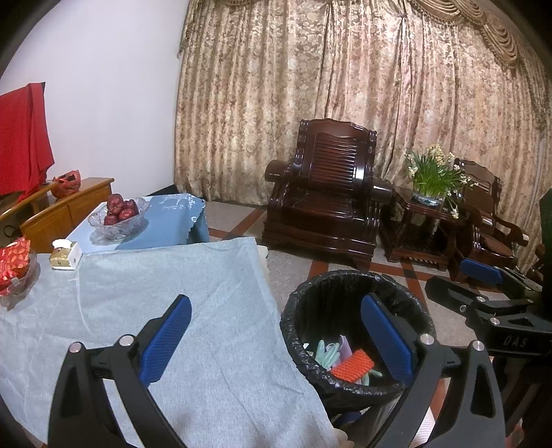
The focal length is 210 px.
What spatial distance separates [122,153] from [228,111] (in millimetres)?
1186

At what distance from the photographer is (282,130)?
1912 millimetres

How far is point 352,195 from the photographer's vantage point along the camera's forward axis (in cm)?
172.7

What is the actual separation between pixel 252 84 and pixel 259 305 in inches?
86.10

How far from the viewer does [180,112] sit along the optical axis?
80.86 inches

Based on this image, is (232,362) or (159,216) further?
(159,216)

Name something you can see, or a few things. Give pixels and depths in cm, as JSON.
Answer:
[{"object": "tabletop", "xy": [210, 310], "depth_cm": 41.0}]

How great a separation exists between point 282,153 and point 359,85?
3.477 feet

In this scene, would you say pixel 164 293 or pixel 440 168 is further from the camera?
pixel 440 168

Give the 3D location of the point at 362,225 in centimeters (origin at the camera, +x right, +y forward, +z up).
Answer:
(55.5, 128.0, 6.1)

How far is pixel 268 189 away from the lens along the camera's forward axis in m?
2.246

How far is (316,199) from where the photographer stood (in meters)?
1.581

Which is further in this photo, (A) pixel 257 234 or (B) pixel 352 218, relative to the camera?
(A) pixel 257 234

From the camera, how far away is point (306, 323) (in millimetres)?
487

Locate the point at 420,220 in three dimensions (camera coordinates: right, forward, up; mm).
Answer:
(1512, 1839, 147)

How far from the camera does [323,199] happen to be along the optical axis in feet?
5.164

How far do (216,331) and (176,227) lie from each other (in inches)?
19.65

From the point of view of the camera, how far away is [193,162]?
90.08 inches
